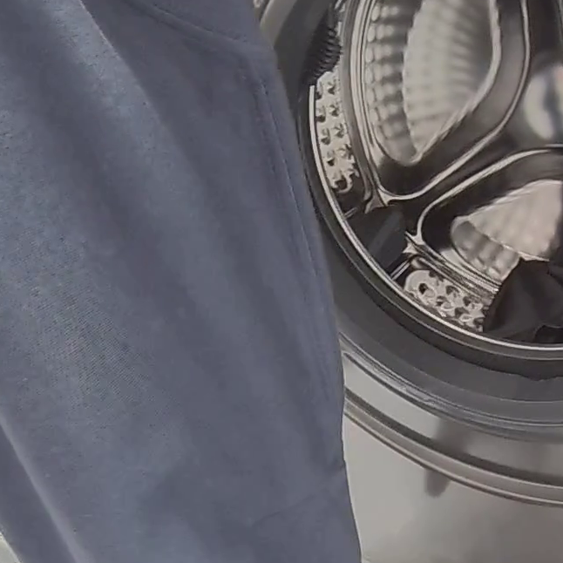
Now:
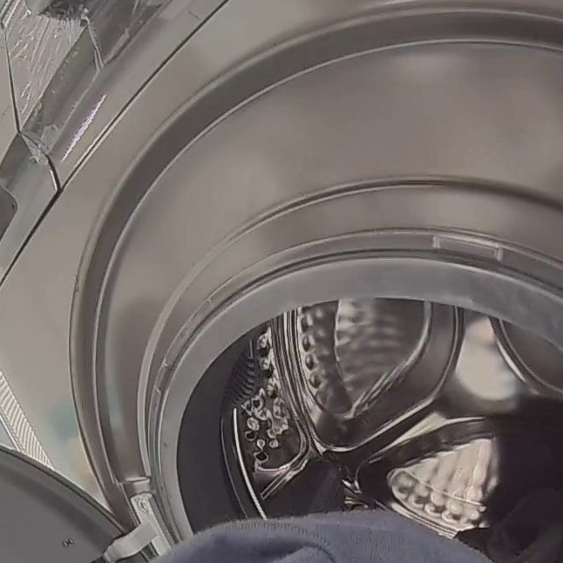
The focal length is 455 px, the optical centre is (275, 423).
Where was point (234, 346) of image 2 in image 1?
out of view
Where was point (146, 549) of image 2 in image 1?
hidden
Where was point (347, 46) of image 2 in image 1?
out of view
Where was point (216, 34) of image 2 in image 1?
out of view
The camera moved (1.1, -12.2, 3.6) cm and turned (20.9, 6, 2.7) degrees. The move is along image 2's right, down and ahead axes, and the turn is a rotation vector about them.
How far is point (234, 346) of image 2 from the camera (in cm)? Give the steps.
Same point in image 1: out of view, so can't triangulate
Estimated depth: about 22.0 cm
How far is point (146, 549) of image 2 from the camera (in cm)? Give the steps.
Same point in image 1: hidden, so can't triangulate
Estimated depth: about 33.1 cm
